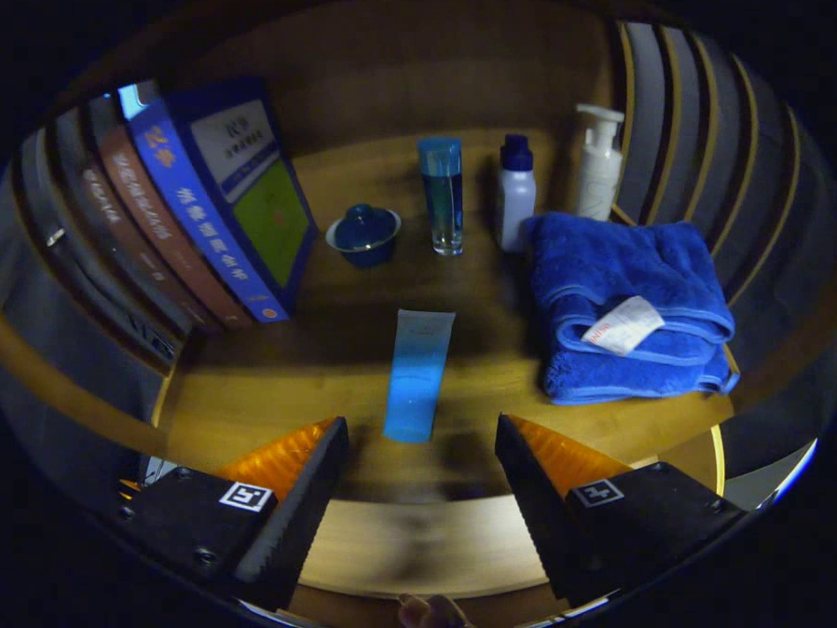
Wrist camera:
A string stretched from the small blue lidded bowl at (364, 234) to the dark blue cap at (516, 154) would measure 162 mm.
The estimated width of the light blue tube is 38 mm.
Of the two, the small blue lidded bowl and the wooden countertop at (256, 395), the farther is the small blue lidded bowl.
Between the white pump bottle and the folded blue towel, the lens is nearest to the folded blue towel.
